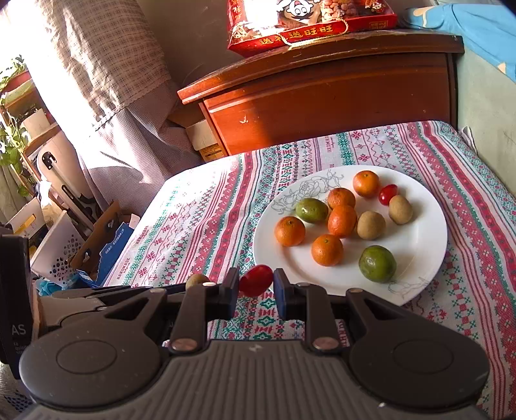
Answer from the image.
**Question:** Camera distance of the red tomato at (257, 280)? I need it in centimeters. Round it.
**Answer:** approximately 13 cm

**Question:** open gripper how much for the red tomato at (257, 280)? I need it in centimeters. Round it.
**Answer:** approximately 2 cm

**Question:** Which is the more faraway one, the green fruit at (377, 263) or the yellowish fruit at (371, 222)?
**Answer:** the yellowish fruit

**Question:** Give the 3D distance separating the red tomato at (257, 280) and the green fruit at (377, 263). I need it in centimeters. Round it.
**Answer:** approximately 10 cm

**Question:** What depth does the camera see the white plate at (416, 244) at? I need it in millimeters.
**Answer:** approximately 186 mm

